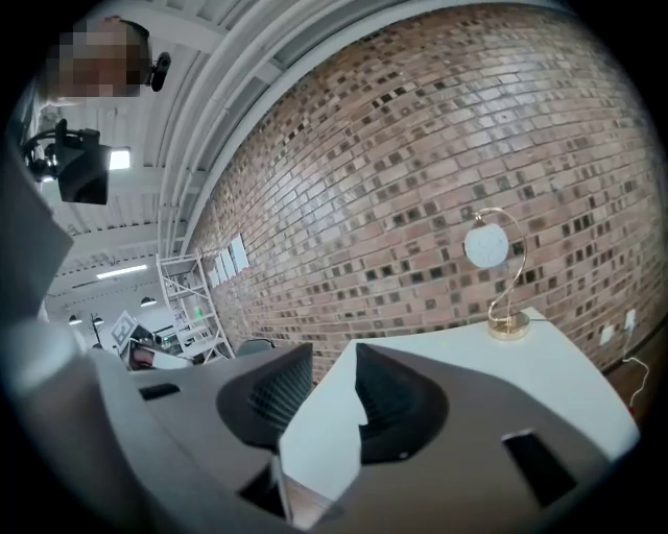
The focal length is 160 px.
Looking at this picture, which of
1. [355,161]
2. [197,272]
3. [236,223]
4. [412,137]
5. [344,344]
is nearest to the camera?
[412,137]

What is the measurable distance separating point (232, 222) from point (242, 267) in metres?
0.426

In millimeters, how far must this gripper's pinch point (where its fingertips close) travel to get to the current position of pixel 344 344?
847

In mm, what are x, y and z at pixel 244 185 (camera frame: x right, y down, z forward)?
(-710, -640, 1088)

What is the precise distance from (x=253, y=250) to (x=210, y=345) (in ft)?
6.212

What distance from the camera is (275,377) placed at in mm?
68

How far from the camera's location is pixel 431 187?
50.6 centimetres

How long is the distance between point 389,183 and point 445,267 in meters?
0.403

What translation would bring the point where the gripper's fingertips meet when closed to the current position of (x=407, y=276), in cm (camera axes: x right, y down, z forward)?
(31.5, -0.2, 50.9)

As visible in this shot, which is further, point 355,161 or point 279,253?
point 279,253

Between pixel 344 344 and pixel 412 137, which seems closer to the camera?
pixel 412 137

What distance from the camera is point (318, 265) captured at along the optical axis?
2.752ft

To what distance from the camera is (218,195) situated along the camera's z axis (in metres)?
1.368

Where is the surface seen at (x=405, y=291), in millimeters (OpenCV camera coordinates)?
(307, 114, 630)

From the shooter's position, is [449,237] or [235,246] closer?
[449,237]

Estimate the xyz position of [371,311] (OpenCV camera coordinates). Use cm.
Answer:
(18.1, 22.5, 72.8)

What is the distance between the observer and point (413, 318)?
627 millimetres

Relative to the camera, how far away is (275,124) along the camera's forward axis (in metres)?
0.837

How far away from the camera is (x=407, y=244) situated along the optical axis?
595 mm

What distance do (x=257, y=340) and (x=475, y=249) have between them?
1381 millimetres

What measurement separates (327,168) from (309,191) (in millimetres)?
152

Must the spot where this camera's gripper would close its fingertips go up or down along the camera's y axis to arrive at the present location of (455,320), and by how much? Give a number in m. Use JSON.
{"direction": "down", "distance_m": 0.179}

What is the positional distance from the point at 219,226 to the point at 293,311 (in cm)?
125.3

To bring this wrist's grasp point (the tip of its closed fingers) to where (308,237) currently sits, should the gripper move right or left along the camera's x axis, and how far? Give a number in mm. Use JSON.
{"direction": "left", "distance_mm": 128}

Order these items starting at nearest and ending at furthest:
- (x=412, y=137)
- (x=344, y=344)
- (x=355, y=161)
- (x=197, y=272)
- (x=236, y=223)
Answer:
1. (x=412, y=137)
2. (x=355, y=161)
3. (x=344, y=344)
4. (x=236, y=223)
5. (x=197, y=272)

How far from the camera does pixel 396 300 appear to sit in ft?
2.159

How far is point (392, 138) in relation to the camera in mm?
532
